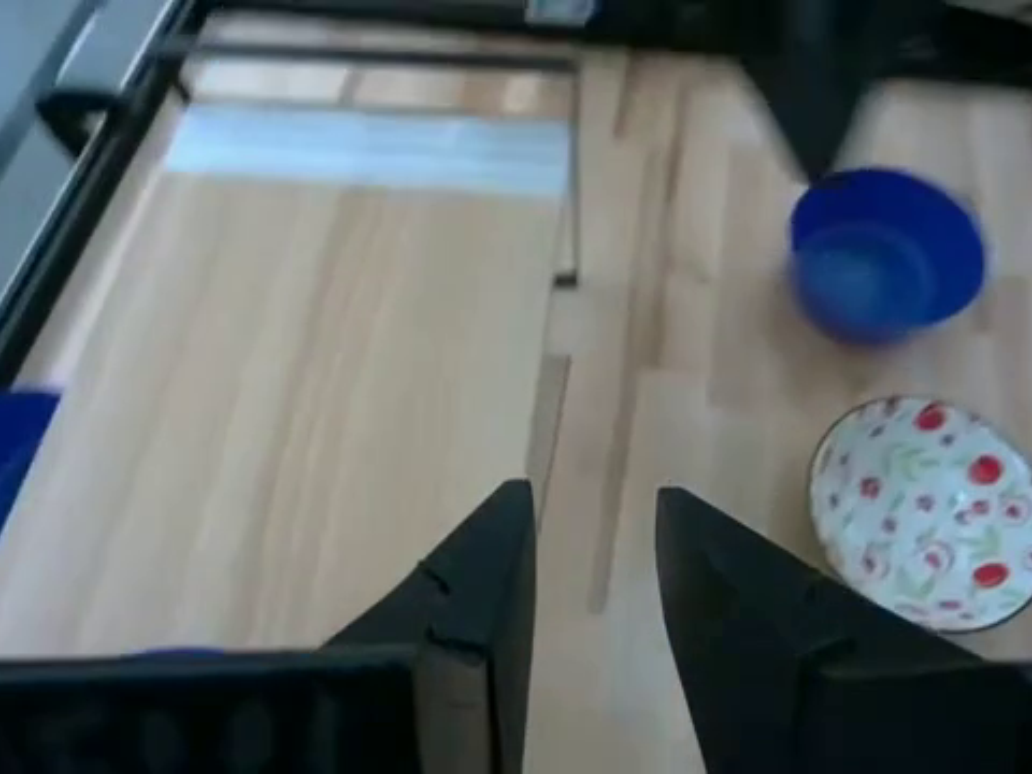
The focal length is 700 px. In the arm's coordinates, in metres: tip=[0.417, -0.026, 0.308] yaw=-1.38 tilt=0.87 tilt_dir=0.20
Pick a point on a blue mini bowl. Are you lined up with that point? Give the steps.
Blue mini bowl: pixel (889, 261)
Where the gripper would land if lowered vertically: (563, 707)
Gap right in the image ~ 0.222 m
Gap up in the image ~ 0.271 m
Image right, in the arm's axes = (cos(yaw), sin(yaw)) = (cos(-1.38), sin(-1.38)) = (0.190, -0.982)
Image up, in the arm's axes = (-sin(yaw), cos(yaw)) = (0.982, 0.190)
Move = gap right * image right + gap up * image up = 0.222 * (0.190, -0.982) + 0.271 * (0.982, 0.190) = (0.308, -0.167) m
New position = tip + move = (0.417, -0.026) + (0.308, -0.167) = (0.725, -0.193) m
Distance to move = sqrt(0.308**2 + (-0.167)**2) = 0.350 m
Lined up (within 0.02 m)? 0.350 >= 0.02, so no
